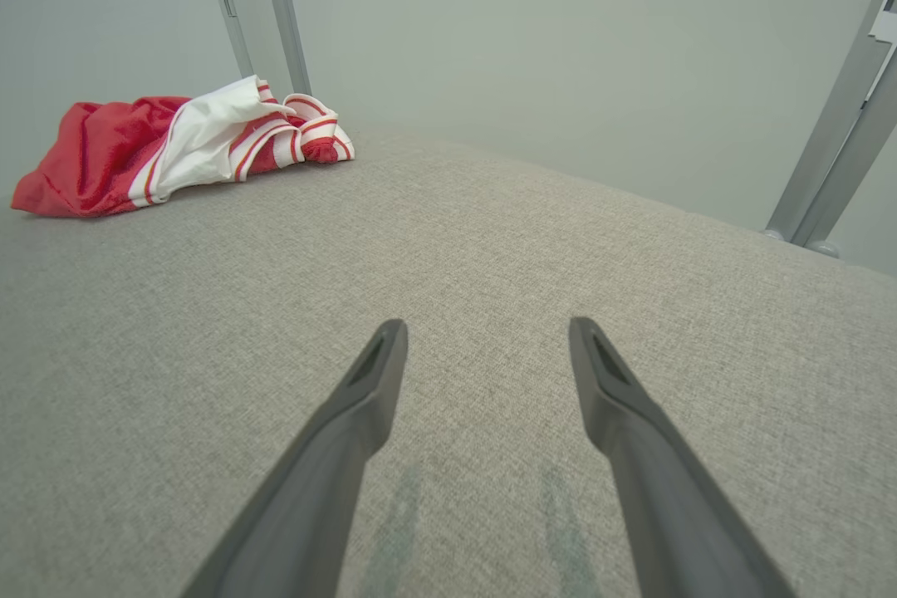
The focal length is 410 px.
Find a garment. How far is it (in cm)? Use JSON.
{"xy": [106, 149], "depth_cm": 27.7}
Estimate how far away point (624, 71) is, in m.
0.50
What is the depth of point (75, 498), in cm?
13.2
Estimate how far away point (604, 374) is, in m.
0.09
